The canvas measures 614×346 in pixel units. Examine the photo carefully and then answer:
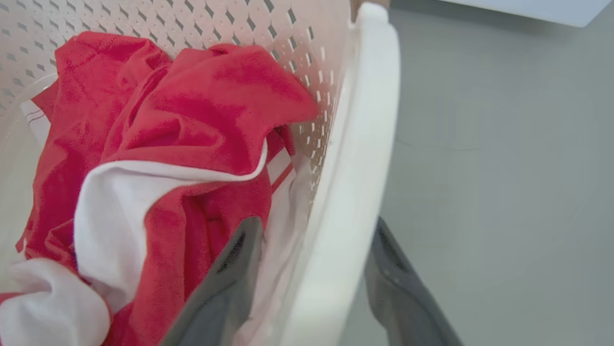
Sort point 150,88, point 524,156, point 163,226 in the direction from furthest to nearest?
point 524,156, point 150,88, point 163,226

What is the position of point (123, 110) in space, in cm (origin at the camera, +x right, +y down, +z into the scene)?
(-10.4, -3.5, 19.0)

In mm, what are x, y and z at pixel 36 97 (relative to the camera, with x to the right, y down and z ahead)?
(-185, -52, 225)

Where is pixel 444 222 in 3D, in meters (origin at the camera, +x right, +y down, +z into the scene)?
(0.096, 0.035, 0.231)

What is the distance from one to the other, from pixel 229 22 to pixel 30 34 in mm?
140

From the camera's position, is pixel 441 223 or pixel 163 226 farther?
pixel 441 223

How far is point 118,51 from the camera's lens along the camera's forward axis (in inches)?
8.04

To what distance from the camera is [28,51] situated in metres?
0.221

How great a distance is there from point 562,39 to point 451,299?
23.2 centimetres

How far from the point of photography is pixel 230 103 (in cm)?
15.9

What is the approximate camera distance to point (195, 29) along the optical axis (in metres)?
0.203

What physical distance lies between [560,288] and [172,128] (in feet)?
0.829

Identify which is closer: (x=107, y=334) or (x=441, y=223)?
(x=107, y=334)

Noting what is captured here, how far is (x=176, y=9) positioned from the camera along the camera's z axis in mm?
199

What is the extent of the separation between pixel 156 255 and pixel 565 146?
11.01 inches

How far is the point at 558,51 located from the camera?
27.1cm

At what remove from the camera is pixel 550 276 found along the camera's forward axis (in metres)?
0.213

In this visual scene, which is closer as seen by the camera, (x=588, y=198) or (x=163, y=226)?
(x=163, y=226)

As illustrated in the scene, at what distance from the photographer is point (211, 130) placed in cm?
15.4

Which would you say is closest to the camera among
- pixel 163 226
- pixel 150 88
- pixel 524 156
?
pixel 163 226

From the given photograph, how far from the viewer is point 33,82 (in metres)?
0.228

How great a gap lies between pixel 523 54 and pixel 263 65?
22.6cm
